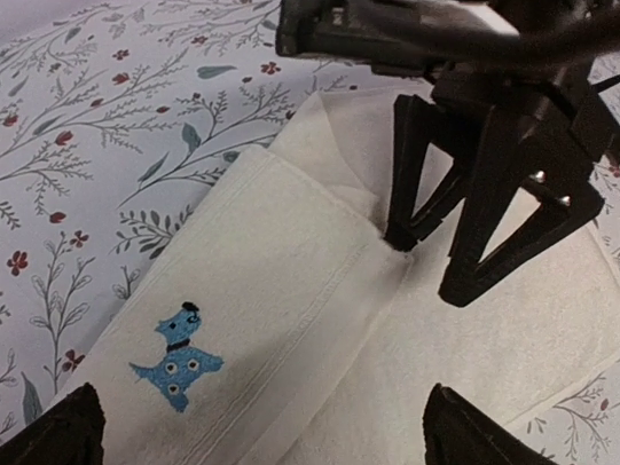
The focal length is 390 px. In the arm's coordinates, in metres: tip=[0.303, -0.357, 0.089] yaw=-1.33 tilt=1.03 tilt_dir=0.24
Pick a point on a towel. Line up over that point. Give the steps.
Towel: pixel (241, 330)
Going straight down, the gripper lands at: (265, 428)
Offset right in the picture ≈ -0.011 m
Offset up in the picture ≈ 0.044 m
Picture right, in the arm's axes = (cos(yaw), sin(yaw)) = (cos(-1.33), sin(-1.33)) = (0.238, -0.971)
Picture up, in the arm's axes = (-sin(yaw), cos(yaw)) = (0.971, 0.238)
Move = offset right × picture right + offset up × picture up = -0.011 × (0.238, -0.971) + 0.044 × (0.971, 0.238) = (0.040, 0.021) m
New position = tip + move = (0.303, -0.357) + (0.040, 0.021) = (0.343, -0.336) m
Length of the move = √(0.040² + 0.021²) = 0.045 m
Already lined up (within 0.02 m)? 0.045 ≥ 0.02, so no
